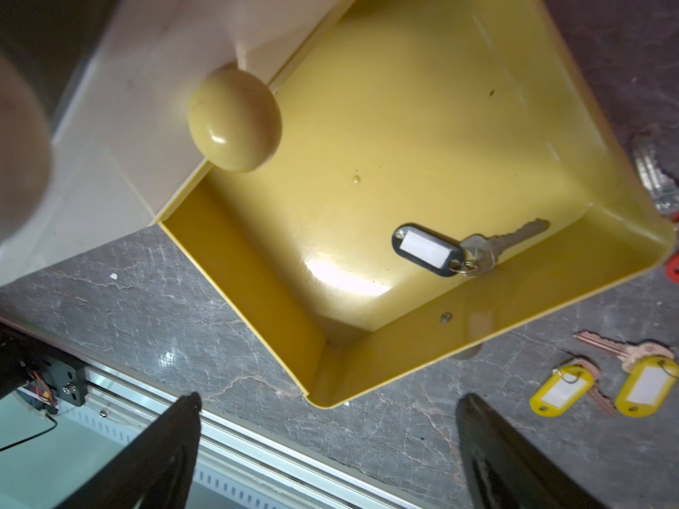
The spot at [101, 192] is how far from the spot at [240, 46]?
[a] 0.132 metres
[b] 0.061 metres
b
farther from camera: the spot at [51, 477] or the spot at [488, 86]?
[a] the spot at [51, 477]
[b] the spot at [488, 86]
a
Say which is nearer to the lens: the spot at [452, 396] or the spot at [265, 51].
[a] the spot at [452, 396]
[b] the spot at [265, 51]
b
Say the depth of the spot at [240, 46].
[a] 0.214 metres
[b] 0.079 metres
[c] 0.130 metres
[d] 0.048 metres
b
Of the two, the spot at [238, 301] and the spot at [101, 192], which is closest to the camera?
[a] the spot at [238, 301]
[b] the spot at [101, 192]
b
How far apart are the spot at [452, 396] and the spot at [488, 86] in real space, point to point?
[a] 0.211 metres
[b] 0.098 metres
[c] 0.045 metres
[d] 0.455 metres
a
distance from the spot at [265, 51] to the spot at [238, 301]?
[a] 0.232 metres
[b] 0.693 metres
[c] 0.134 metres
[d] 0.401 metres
c
